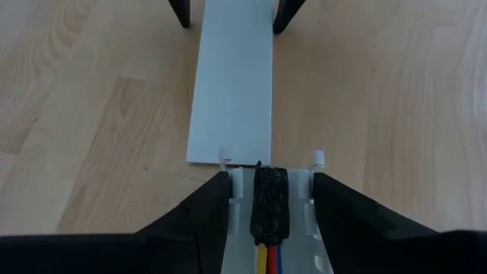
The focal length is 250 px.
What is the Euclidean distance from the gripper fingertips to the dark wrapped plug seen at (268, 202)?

~11 millimetres.

